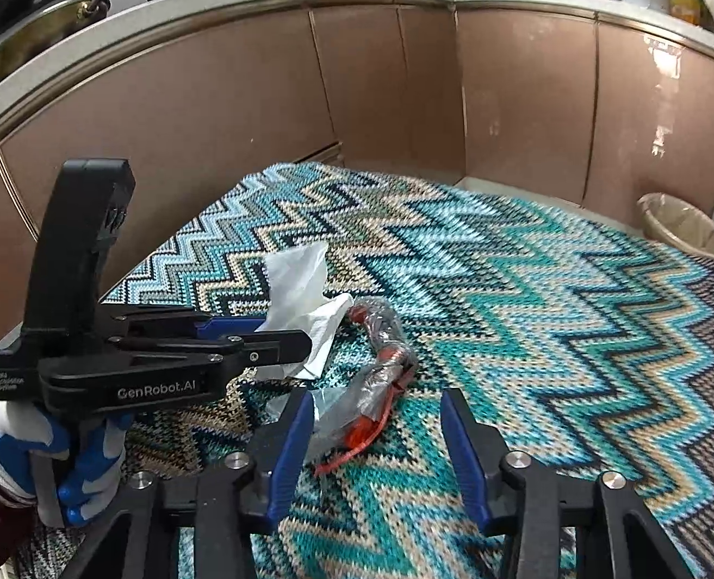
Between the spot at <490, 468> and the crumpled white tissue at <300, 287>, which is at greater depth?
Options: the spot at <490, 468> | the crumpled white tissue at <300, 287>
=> the crumpled white tissue at <300, 287>
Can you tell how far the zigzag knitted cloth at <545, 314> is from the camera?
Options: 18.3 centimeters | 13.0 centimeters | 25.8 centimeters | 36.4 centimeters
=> 18.3 centimeters
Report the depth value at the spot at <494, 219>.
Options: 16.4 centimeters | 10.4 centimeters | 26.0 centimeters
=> 26.0 centimeters
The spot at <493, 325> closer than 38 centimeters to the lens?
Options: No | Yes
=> Yes
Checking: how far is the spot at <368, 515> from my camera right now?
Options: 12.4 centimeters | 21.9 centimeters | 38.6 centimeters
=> 12.4 centimeters
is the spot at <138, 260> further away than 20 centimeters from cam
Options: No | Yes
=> Yes
